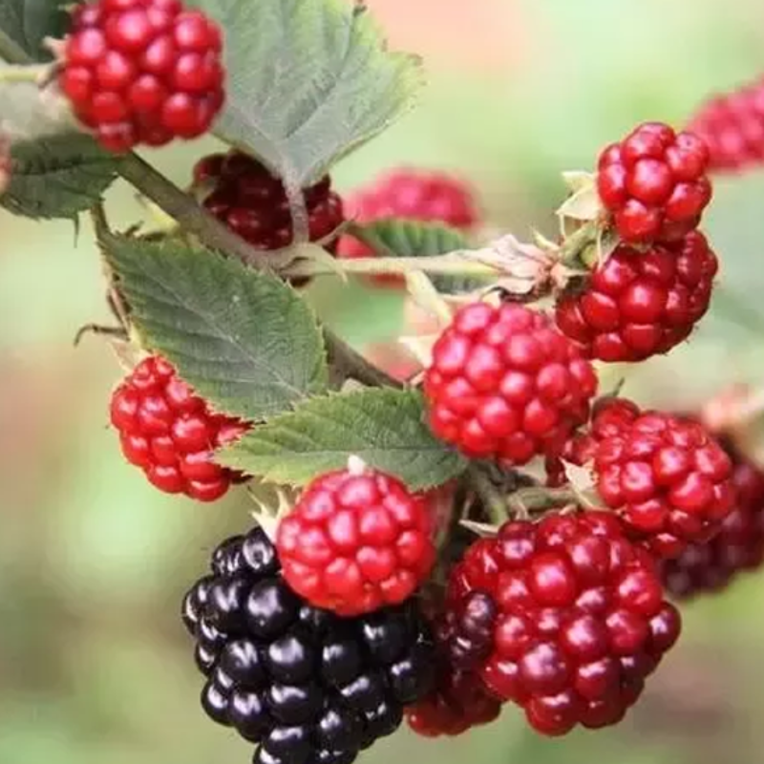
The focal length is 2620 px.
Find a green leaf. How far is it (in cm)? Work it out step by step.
Pixel: (347, 435)
Edge pixels: (219, 455), (454, 451)
Size in the image = sqrt((454 - 219)^2 + (455 - 451)^2) = 235 px
True size ≈ 2.2 cm
Depth = focal length * true size / size in the image = 2620 * 2.2 / 235 = 24.5 cm
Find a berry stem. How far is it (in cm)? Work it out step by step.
Pixel: (394, 265)
Edge pixels: (282, 271), (496, 269)
Size in the image = sqrt((496 - 282)^2 + (271 - 269)^2) = 214 px
True size ≈ 2.0 cm
Depth = focal length * true size / size in the image = 2620 * 2.0 / 214 = 24.5 cm
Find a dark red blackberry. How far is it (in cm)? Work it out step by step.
Pixel: (568, 618)
Edge pixels: (522, 522), (616, 721)
Size in the image = sqrt((616 - 522)^2 + (721 - 522)^2) = 220 px
True size ≈ 2.1 cm
Depth = focal length * true size / size in the image = 2620 * 2.1 / 220 = 25.0 cm
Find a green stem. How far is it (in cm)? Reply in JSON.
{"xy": [488, 495], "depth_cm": 25.1}
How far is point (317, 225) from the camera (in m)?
0.271
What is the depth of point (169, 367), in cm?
25.4
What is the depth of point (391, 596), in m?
0.236
